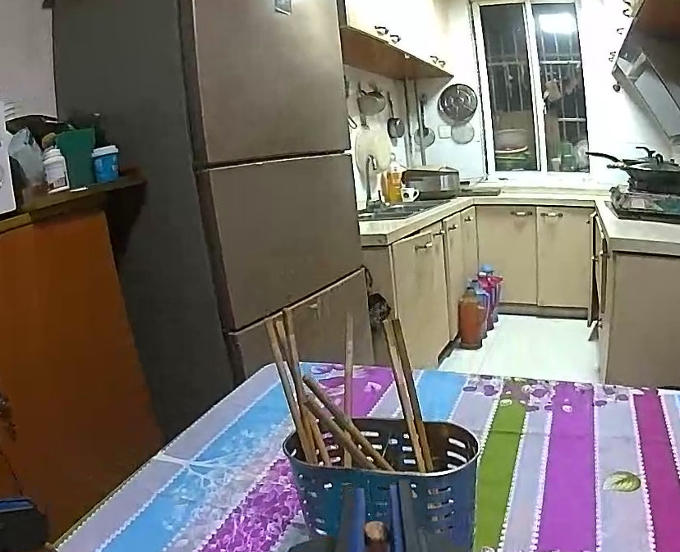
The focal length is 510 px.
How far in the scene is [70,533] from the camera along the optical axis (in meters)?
0.495

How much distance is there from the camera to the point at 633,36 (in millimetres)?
1792

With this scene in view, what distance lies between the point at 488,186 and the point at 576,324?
1142 mm

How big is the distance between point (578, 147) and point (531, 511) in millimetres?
3475

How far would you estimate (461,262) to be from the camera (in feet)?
9.378

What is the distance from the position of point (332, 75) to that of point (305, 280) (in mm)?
588

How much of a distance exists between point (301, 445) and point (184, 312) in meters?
0.796

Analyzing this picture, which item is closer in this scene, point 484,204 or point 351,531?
point 351,531

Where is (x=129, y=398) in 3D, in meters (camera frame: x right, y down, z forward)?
(-0.501, 0.267, 1.090)

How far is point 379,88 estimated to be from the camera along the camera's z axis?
314.6 centimetres

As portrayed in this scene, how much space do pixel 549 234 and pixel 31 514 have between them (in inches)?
125.61

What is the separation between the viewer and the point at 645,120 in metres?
2.846

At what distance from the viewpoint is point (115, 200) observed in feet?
3.813

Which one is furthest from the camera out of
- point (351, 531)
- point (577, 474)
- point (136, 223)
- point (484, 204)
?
point (484, 204)

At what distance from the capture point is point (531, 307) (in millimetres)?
3174

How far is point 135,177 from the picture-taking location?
1058mm

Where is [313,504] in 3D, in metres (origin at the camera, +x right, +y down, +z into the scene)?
(-0.023, 0.181, 0.372)

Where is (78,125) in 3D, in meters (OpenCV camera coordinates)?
(-0.606, -0.378, 1.033)

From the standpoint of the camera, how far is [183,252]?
3.539 feet

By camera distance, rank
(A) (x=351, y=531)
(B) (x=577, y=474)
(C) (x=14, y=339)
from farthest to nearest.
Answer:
(C) (x=14, y=339) > (B) (x=577, y=474) > (A) (x=351, y=531)

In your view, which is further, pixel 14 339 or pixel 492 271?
pixel 492 271

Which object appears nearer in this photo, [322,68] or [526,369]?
[322,68]

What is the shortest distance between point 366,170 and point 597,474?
2.634 meters
